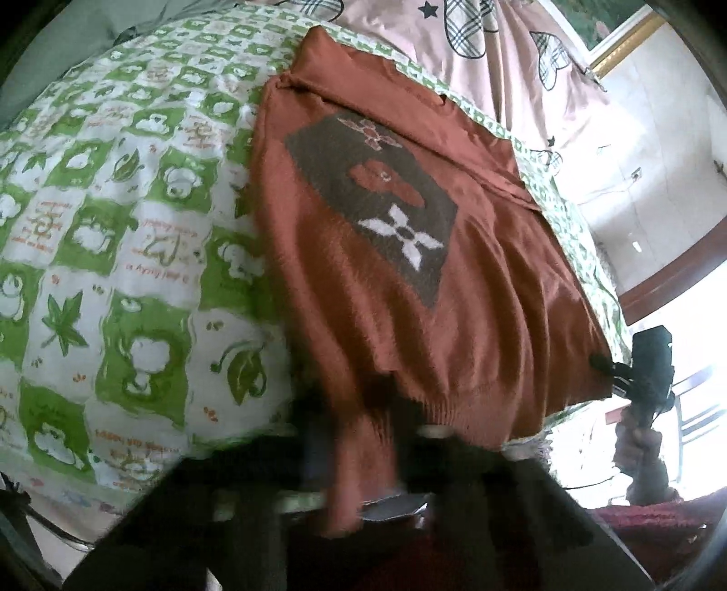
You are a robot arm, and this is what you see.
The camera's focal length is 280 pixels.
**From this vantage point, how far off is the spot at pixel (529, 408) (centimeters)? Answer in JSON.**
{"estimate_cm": 20.6}

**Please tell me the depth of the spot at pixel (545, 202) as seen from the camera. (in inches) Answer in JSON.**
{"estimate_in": 20.9}

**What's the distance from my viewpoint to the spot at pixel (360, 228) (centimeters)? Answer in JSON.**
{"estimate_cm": 16.3}

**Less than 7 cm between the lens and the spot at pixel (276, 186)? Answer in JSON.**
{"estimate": false}

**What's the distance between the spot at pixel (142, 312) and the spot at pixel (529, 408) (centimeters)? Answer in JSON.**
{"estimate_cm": 28.2}

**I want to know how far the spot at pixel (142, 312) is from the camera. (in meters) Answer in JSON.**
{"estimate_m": 0.086}

